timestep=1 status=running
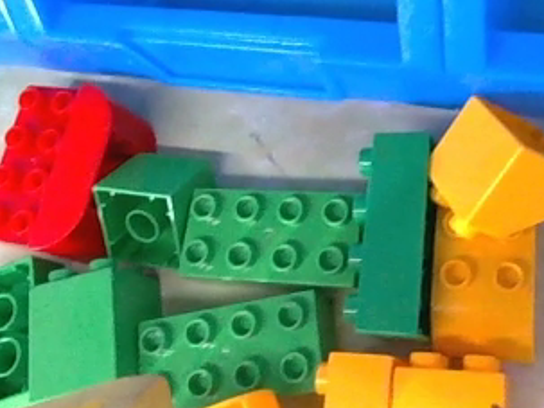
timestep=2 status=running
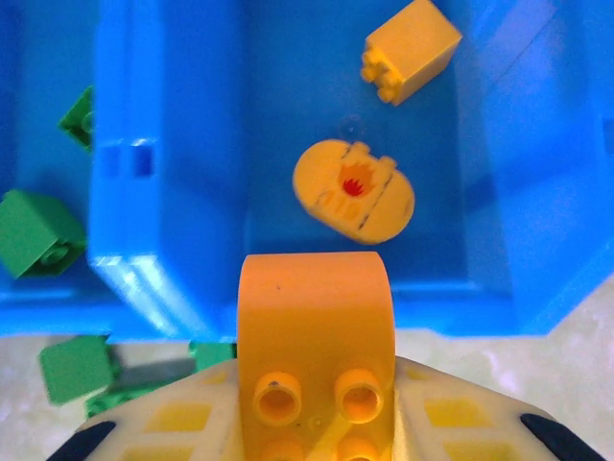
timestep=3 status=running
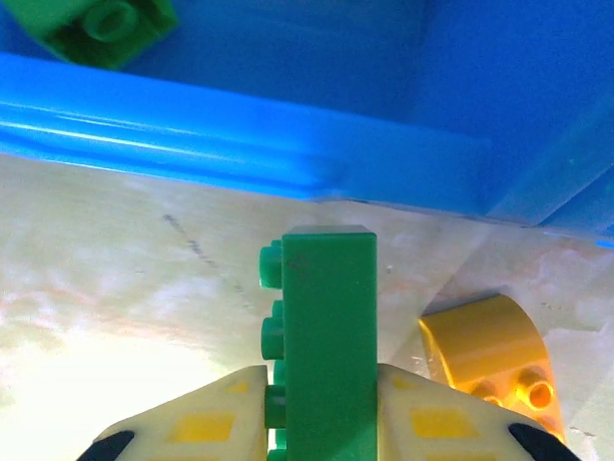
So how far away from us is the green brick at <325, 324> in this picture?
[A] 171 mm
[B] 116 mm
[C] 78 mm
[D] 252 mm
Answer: C
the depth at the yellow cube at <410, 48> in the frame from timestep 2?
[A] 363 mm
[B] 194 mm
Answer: B
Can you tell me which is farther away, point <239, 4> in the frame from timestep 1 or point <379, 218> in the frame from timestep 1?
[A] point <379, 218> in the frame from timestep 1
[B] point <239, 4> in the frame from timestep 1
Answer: B
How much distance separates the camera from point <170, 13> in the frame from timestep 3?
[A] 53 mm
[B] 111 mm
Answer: B
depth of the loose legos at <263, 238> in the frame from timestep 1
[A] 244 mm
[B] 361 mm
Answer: A
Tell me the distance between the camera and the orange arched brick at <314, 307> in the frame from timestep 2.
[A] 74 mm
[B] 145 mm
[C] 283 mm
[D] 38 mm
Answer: A
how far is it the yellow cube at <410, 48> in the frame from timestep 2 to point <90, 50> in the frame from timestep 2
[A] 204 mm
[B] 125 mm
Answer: A
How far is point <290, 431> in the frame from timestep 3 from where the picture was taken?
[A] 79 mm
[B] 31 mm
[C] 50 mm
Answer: A
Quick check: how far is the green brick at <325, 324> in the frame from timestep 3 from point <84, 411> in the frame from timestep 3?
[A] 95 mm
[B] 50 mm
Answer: A
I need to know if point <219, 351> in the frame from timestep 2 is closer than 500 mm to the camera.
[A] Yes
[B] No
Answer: A
